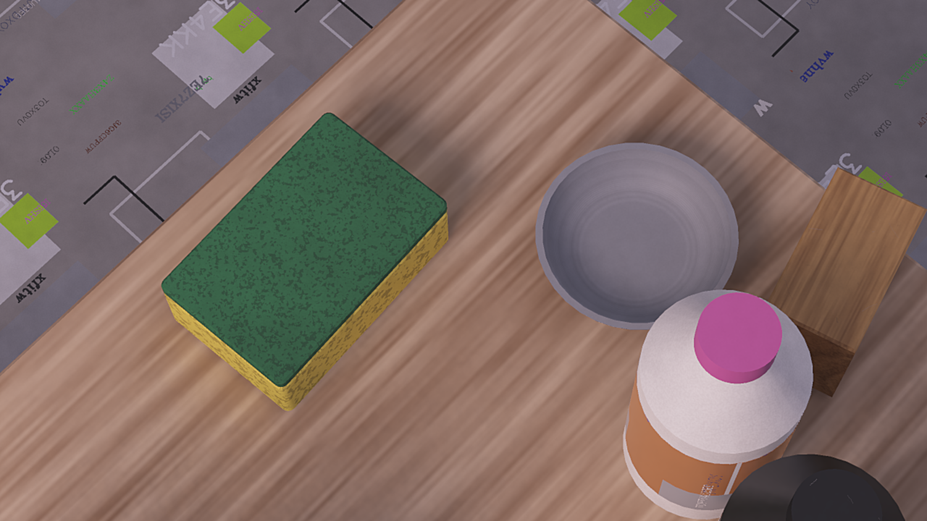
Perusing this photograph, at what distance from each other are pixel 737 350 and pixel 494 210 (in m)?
0.198

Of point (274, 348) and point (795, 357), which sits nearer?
point (795, 357)

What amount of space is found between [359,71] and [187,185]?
0.857 m

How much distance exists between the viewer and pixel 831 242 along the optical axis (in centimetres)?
79.5

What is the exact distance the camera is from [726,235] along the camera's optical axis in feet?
2.761

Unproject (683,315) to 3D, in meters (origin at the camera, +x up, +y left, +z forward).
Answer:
(-0.020, -0.082, 0.731)

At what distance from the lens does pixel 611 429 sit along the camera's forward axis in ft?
2.714

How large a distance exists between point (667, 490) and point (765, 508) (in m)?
0.109

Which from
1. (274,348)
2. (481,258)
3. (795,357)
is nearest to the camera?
(795,357)

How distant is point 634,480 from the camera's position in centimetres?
81.8

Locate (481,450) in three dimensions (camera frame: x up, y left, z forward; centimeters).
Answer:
(-8.0, -0.8, 82.4)

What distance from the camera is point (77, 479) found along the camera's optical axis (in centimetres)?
82.2

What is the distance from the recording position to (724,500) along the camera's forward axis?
0.786m

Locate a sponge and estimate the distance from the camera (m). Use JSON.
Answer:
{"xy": [307, 260], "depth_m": 0.816}

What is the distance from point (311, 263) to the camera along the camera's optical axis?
0.815m

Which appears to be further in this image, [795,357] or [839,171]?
[839,171]

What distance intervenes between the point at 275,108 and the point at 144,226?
158 millimetres

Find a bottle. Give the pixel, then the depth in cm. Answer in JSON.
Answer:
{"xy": [713, 399], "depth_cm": 71.2}

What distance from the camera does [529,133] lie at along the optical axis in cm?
87.9
